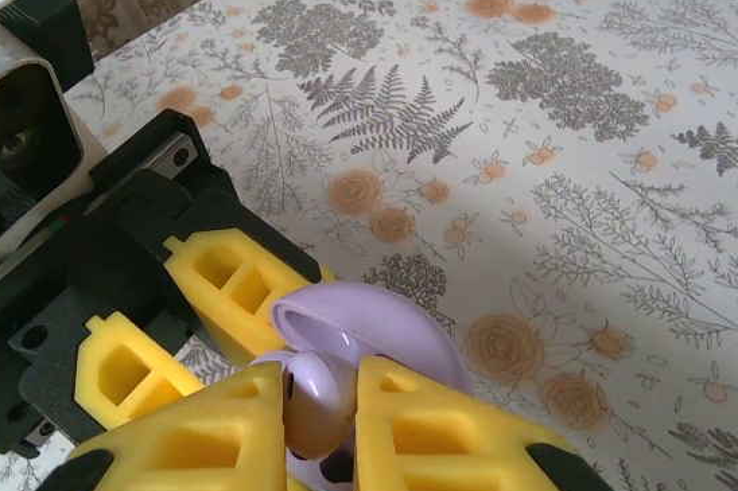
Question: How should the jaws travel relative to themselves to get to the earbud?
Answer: 0.0 centimetres to the right; 1.1 centimetres up; 0.9 centimetres back

